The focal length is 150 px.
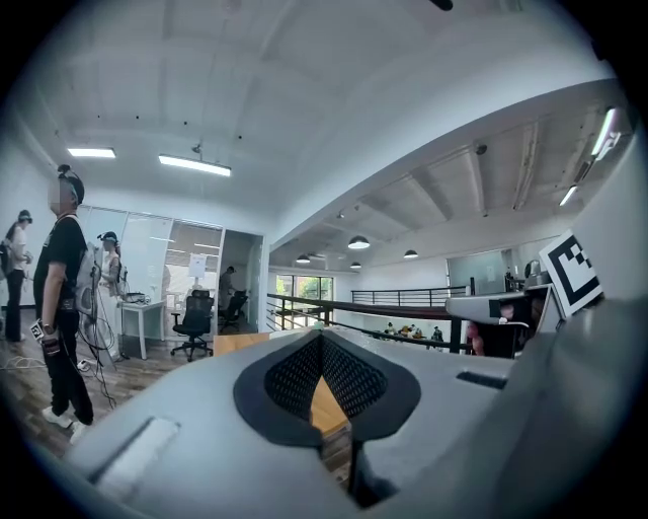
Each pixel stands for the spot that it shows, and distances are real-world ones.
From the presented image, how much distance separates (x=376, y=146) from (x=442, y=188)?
3.58 meters

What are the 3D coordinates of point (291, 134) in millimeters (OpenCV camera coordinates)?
(-561, -2173, 2264)

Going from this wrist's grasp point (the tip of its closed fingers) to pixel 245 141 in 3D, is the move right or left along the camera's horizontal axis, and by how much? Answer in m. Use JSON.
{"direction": "left", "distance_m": 1.437}

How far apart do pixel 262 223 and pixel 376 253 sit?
585.3 centimetres

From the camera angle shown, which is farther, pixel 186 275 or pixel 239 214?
pixel 239 214

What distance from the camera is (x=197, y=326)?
1.93 metres

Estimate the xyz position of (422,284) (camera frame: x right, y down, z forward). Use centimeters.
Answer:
(444.5, 124.2, 603.6)

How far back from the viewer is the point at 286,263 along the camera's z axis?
21.289ft

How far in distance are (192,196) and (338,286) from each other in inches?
277.75

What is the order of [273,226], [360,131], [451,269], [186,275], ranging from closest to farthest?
1. [360,131]
2. [186,275]
3. [273,226]
4. [451,269]

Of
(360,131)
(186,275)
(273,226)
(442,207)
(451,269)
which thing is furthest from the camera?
(451,269)

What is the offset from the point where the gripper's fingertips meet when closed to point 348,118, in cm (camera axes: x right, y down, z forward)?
(37.0, -205.8, 163.9)

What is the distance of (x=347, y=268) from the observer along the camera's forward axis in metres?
7.91

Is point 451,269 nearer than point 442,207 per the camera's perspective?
No

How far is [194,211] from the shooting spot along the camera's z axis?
8.431 ft

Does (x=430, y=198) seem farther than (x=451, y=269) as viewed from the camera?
No

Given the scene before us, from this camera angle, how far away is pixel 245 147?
238.0cm

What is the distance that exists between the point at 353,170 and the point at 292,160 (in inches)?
78.35

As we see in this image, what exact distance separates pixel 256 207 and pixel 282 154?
54.31 inches

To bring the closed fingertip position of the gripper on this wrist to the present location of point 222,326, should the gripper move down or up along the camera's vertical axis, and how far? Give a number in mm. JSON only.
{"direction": "down", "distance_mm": 1738}

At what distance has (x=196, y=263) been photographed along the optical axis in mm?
2507

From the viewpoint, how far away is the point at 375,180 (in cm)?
137.0

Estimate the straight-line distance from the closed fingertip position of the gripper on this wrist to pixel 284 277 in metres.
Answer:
6.81

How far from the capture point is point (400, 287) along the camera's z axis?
6.71 meters

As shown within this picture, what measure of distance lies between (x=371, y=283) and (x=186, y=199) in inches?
315.95

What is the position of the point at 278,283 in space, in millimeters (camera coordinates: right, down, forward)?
(-1899, 1169, 6437)

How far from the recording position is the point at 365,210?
15.020ft
